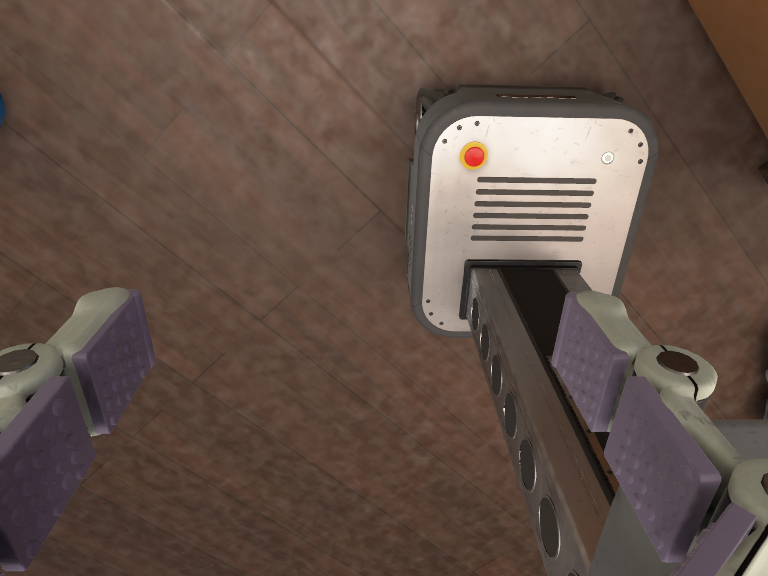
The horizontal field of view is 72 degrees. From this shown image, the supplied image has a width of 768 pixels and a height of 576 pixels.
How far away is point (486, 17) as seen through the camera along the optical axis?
102.0cm

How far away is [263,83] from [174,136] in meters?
0.222

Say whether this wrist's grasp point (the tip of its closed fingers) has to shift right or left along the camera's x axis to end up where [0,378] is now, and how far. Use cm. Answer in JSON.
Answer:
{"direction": "left", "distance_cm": 6.4}

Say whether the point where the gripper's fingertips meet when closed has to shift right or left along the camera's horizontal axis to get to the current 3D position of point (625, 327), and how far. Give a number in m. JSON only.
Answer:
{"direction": "right", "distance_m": 0.062}

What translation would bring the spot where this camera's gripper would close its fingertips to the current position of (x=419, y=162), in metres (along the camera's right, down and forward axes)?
(0.068, -0.225, 0.771)

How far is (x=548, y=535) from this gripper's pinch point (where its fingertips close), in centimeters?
53.4

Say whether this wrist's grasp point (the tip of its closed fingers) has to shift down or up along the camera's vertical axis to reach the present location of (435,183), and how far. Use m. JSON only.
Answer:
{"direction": "up", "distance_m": 0.191}

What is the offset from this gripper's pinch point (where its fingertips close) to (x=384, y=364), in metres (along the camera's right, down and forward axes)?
(0.008, 0.194, 1.278)

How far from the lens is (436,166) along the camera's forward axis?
0.906 metres

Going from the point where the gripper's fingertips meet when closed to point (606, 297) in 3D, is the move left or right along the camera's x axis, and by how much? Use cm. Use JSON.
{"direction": "right", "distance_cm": 6.2}

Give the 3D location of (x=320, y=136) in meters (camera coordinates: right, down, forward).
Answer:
(-0.134, -0.320, 1.120)

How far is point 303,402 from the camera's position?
147.3 centimetres

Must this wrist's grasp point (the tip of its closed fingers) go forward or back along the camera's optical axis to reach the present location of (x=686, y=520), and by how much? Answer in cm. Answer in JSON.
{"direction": "back", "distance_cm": 5.1}

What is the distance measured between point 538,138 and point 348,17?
0.439 m

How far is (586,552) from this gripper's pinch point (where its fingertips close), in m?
0.459

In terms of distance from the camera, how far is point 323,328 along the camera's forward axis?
1.356 m

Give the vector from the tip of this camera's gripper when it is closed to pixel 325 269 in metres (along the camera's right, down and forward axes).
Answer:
(-0.133, -0.054, 1.134)

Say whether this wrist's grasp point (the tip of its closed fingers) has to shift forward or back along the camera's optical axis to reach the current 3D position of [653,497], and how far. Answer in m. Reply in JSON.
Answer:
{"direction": "back", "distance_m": 0.044}

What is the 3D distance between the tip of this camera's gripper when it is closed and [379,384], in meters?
1.335

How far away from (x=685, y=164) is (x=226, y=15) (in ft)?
3.310
